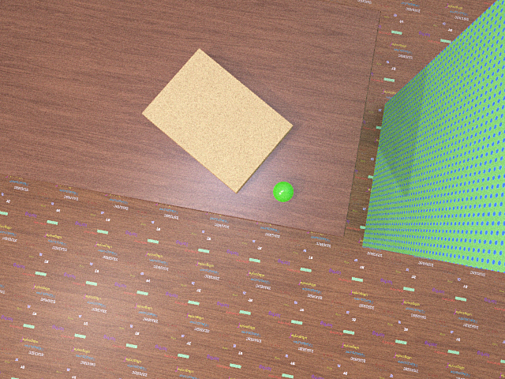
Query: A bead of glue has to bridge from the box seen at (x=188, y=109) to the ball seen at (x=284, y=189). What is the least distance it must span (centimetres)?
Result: 5 centimeters
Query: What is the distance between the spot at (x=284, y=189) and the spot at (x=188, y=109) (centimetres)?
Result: 26 centimeters
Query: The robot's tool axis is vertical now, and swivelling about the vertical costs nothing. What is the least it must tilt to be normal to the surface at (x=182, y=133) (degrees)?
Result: 0 deg
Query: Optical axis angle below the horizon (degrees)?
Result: 85 deg
